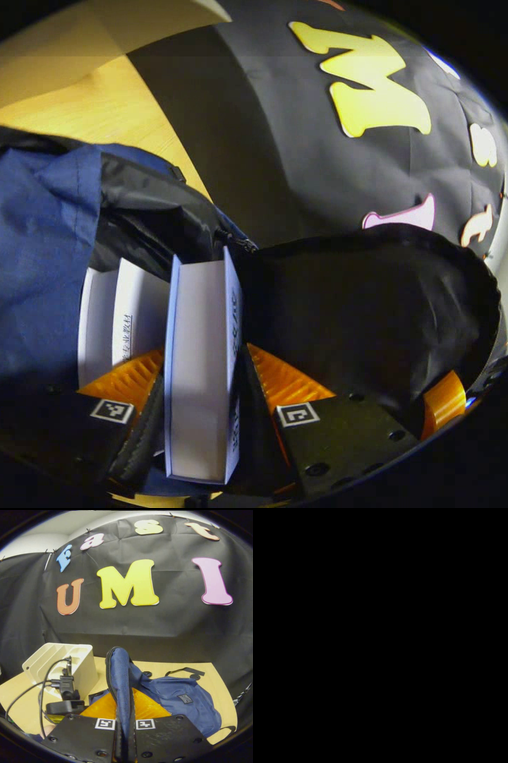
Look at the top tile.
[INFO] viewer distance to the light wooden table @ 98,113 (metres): 0.18
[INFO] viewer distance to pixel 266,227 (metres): 0.54
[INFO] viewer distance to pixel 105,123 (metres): 0.20
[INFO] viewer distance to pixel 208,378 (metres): 0.08
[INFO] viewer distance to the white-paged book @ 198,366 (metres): 0.09
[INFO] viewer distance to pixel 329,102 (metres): 0.32
